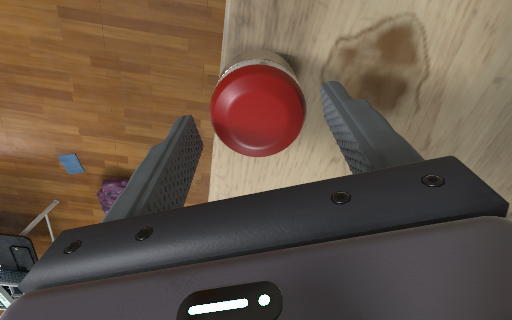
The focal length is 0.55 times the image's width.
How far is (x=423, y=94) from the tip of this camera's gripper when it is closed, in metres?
0.142

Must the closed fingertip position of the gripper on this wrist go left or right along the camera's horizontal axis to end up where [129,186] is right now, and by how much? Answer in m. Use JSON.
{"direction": "left", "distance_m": 0.055}

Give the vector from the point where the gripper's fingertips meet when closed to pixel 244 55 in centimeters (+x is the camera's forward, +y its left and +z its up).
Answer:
(1.5, 1.0, 4.5)

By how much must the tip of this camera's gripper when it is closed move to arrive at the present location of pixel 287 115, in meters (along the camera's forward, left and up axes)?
(-0.009, -0.017, -0.001)

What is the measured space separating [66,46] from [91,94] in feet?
0.598

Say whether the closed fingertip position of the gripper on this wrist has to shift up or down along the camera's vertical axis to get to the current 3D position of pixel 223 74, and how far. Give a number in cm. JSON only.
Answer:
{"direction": "up", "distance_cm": 2.8}

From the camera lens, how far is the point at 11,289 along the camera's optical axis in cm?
124.7

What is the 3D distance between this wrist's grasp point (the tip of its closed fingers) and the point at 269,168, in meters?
0.092

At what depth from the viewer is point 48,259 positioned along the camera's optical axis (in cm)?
7.5

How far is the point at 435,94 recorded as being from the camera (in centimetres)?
23.1

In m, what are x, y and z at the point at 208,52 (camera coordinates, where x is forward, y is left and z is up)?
(1.055, 0.173, 0.392)

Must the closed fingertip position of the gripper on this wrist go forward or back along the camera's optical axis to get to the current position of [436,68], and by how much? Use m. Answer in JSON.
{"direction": "forward", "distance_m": 0.037}

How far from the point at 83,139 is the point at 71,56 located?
0.348 m

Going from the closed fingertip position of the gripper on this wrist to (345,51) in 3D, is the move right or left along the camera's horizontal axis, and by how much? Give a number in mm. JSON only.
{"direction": "right", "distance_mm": 64}

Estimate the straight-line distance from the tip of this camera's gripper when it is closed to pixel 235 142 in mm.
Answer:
22

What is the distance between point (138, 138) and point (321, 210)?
4.213 ft

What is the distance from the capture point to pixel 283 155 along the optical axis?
0.854 ft

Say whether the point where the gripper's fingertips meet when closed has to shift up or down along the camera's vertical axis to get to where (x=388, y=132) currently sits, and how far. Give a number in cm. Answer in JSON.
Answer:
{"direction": "down", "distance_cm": 1.7}

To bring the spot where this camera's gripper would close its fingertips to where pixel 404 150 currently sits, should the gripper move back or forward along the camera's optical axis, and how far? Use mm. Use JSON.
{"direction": "back", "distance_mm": 88}

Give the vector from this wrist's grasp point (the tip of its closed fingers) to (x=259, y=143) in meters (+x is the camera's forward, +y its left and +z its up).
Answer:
(0.000, -0.001, -0.017)
